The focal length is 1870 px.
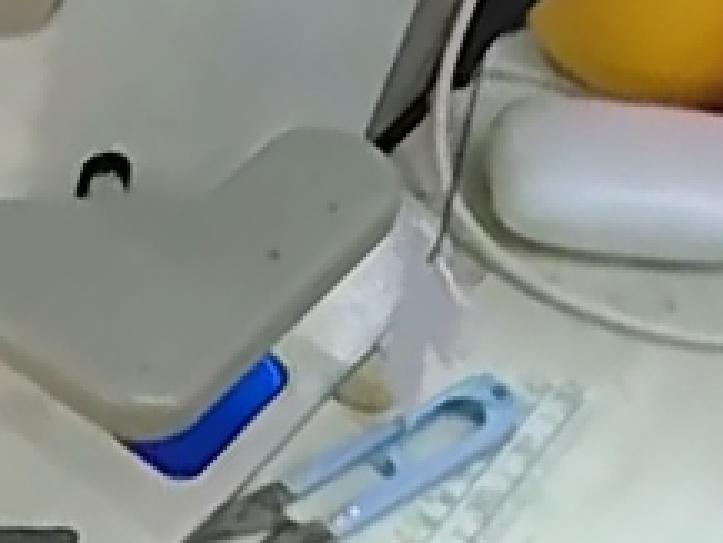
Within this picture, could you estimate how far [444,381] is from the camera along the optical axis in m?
0.516

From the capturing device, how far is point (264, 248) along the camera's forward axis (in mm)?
400

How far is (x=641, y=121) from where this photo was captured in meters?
0.546

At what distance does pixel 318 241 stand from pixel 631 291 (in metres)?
0.166

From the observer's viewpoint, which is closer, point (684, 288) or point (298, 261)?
point (298, 261)

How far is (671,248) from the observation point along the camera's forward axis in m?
0.551

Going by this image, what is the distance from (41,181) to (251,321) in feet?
0.216

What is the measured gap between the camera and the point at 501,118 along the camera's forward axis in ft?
1.844

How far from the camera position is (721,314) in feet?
1.790

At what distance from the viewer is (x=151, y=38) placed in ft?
1.272

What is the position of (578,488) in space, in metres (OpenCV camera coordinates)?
(0.055, 0.056, 0.490)

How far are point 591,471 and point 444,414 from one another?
40mm

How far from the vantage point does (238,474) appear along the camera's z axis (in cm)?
47.1

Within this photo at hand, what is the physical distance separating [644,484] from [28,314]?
7.49 inches

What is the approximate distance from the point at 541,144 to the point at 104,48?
192 millimetres

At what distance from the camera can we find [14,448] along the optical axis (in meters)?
0.453

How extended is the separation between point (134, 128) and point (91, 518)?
0.104 metres

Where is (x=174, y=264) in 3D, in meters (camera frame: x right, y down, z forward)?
(-0.039, -0.001, 0.391)

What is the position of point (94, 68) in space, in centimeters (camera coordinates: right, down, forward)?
(-5.7, -4.4, 39.6)
